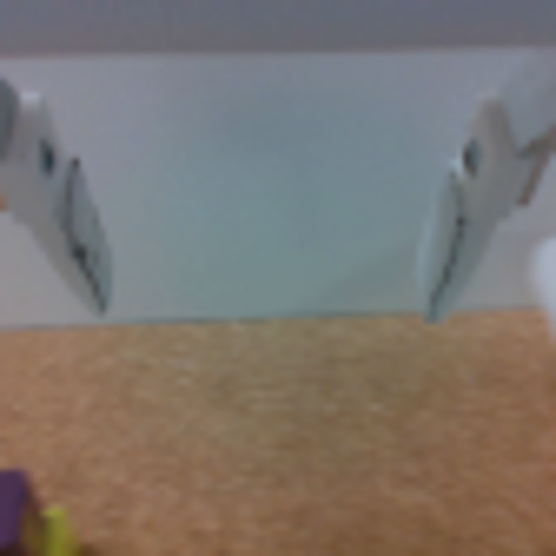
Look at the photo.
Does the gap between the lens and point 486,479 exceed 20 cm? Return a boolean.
True
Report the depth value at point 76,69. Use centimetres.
Approx. 35.7 cm.
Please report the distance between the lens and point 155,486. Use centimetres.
Approx. 35.1 cm.
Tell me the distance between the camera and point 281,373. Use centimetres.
Approx. 40.7 cm.
